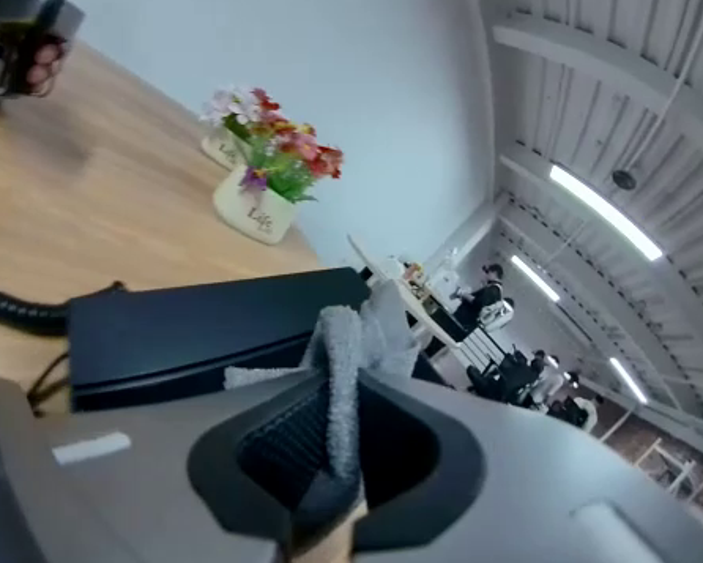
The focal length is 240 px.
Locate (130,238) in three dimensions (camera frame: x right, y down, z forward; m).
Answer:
(-0.183, -0.030, 0.151)

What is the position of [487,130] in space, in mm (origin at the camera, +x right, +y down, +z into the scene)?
(1542, -1639, 2126)

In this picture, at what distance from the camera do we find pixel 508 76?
1590mm

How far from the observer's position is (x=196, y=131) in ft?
1.60

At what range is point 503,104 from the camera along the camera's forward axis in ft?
6.14

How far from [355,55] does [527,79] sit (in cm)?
193.8

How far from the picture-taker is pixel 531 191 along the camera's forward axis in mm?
3045

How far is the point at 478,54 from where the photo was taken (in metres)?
1.31

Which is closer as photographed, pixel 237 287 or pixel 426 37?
pixel 237 287

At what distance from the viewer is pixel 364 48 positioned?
0.96 m

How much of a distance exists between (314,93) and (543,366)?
3.78 meters

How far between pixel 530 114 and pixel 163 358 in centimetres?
330.1

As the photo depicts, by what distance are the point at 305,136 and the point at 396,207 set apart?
2181 millimetres

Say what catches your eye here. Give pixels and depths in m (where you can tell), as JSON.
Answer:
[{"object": "grey cloth", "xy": [344, 380]}, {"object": "phone", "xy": [216, 322], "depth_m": 0.108}]

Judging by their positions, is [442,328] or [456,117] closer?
[442,328]

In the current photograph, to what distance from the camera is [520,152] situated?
7.801ft

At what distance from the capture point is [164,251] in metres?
0.18

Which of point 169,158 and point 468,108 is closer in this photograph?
point 169,158
